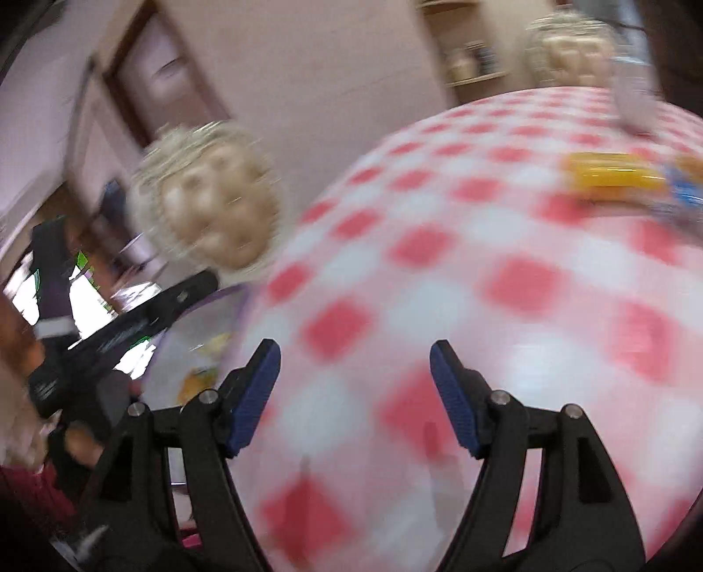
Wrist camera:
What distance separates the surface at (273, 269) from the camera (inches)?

Looks like 12.6 in.

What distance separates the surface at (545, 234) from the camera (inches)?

Looks like 7.1 in.

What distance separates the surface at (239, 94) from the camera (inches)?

Looks like 38.0 in.

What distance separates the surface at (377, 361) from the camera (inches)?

Looks like 6.7 in.

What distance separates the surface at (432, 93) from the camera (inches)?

Looks like 31.4 in.

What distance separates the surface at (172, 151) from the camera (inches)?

Looks like 23.5 in.

